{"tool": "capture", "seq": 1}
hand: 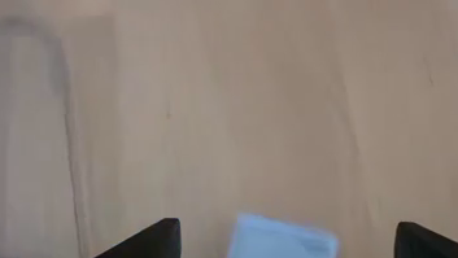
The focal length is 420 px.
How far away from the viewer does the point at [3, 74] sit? 18.3cm
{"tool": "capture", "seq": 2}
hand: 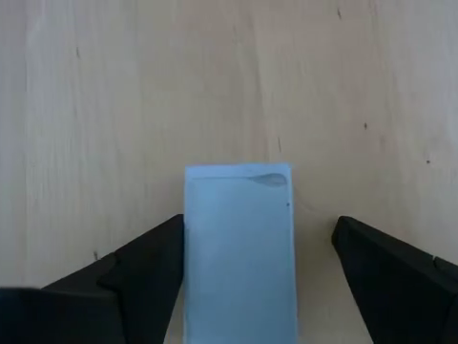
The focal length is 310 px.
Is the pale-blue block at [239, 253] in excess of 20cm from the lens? No
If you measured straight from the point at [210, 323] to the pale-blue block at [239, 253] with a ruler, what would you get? 2.2cm
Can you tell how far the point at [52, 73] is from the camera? 11.0cm
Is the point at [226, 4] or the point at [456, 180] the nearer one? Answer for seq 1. The point at [456, 180]
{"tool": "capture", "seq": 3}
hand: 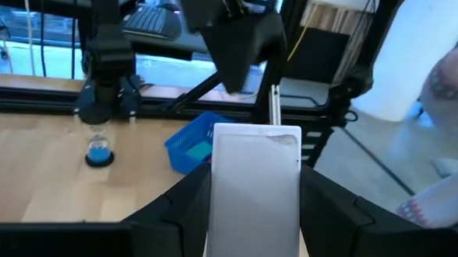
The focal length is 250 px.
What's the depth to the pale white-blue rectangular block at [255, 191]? 9.7cm
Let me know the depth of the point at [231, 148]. 9.9cm
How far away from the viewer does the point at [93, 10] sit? 44.1cm
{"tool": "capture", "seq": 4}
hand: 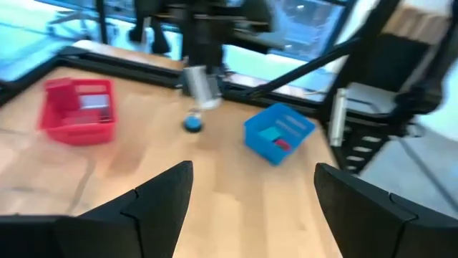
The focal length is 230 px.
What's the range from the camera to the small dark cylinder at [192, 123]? 51.4cm
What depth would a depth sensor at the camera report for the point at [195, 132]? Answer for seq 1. 16.4cm
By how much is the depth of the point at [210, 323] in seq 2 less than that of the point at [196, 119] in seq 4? 43.3cm
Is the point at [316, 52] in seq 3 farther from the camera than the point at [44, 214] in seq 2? Yes
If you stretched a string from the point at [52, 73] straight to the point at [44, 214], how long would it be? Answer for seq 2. 5.0cm
